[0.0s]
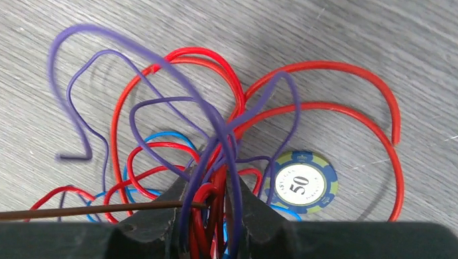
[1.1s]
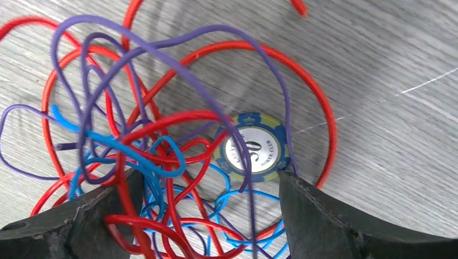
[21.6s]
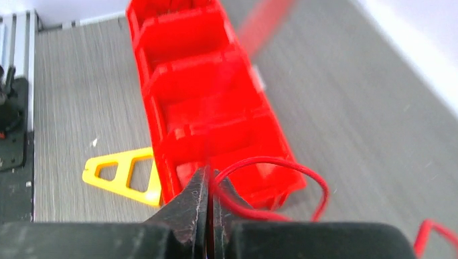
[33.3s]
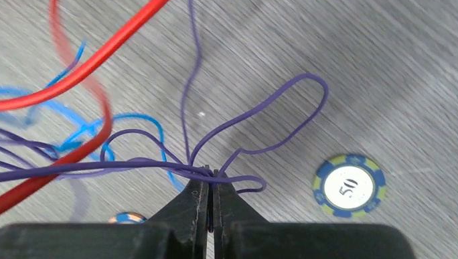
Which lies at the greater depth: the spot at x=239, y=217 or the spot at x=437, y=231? That's the spot at x=437, y=231.
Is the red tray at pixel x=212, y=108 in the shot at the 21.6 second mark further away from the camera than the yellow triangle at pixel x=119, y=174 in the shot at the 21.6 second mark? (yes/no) Yes.
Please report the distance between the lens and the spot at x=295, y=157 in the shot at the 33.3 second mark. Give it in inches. Its depth is about 6.8 inches.
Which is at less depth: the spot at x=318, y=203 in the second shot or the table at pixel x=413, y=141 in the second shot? Closer: the spot at x=318, y=203 in the second shot
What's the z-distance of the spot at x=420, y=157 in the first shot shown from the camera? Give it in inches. The camera is 5.8 inches from the spot at x=420, y=157 in the first shot shown.
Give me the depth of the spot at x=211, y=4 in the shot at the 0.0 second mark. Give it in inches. Roughly 5.4 inches from the viewpoint.
